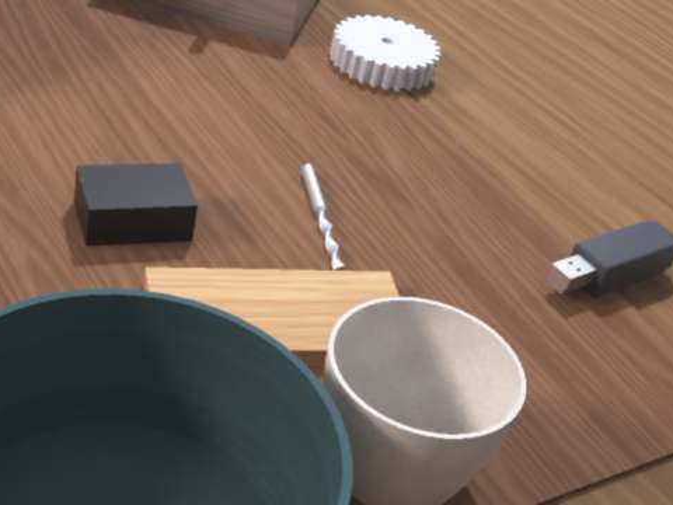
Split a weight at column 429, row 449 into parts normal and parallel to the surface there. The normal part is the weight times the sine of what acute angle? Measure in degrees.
3
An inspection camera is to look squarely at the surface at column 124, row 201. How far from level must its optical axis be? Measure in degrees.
89
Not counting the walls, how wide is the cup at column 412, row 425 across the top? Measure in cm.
4.5
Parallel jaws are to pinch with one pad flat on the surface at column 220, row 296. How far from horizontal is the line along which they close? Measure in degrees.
90
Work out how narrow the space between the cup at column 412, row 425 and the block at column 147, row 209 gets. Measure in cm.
7.6
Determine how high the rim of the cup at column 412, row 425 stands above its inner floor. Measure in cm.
3.3
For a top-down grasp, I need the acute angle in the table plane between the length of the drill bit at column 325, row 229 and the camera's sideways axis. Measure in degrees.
78
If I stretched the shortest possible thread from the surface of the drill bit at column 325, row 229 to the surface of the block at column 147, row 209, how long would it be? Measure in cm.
4.1
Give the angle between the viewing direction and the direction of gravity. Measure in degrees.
54
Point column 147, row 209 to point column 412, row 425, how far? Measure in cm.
10.0
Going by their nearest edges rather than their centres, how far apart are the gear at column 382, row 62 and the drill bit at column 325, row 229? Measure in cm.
7.2
